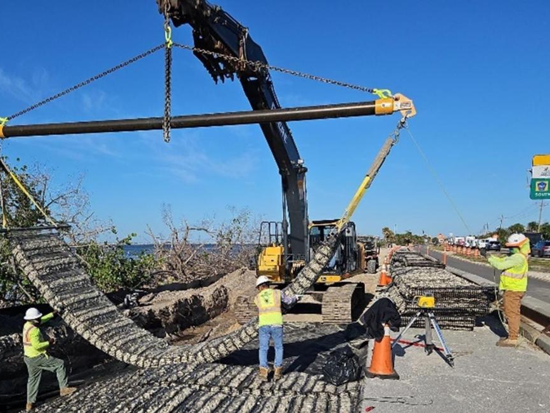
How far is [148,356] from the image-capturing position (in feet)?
24.5

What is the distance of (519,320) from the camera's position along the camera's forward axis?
25.8 feet

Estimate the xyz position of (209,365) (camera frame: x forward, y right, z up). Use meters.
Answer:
(7.29, -0.96, -2.32)

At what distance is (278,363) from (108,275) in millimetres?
8295

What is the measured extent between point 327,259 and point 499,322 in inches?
184

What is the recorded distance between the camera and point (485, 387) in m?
5.85

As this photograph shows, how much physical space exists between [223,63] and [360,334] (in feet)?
19.2

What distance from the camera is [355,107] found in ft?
19.1

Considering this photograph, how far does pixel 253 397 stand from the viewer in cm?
612

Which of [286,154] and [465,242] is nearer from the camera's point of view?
[286,154]

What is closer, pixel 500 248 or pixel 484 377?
pixel 484 377

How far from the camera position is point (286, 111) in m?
6.01

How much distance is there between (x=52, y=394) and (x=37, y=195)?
307 inches

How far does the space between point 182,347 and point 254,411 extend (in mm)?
2624

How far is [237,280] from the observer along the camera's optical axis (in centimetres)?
1680

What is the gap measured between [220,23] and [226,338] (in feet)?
16.6

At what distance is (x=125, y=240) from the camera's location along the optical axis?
14.6 meters

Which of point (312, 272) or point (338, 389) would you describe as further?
point (312, 272)

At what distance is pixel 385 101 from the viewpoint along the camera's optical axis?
5844 millimetres

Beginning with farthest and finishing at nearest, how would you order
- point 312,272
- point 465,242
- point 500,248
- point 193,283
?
point 465,242, point 500,248, point 193,283, point 312,272

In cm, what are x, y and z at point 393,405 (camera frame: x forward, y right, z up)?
(526, 126, -210)

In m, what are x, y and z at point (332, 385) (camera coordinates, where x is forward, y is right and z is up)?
(6.41, 0.74, -2.31)

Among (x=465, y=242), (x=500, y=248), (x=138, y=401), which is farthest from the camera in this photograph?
(x=465, y=242)
